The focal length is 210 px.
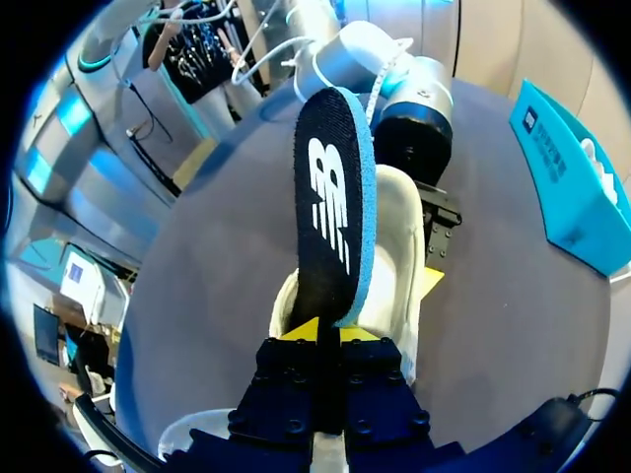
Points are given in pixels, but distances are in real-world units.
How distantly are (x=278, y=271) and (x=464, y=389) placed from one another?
9.79 inches

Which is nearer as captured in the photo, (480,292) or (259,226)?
(480,292)

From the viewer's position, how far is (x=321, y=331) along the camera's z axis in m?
0.100

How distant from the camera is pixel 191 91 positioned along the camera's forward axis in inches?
25.57

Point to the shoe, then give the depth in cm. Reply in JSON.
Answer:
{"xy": [399, 247], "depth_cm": 13.3}

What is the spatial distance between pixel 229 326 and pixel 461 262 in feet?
0.906

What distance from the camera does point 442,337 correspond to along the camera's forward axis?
0.172 m

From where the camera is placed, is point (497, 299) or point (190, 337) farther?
point (190, 337)

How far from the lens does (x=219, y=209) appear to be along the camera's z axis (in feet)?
0.928

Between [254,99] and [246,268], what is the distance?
125.8cm

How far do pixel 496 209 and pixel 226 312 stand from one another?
38.0cm

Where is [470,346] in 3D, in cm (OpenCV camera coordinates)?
(14.8, 10.9, 16.0)

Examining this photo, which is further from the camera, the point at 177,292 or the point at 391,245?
the point at 177,292

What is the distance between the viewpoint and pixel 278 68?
1780 mm

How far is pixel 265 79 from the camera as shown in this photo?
1.994m

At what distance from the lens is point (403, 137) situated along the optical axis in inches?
5.53

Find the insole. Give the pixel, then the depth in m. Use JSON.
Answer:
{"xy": [330, 197], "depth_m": 0.089}

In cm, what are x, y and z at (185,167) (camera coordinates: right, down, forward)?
(-151.5, -79.4, 169.8)

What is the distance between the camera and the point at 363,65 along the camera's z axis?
18.7cm
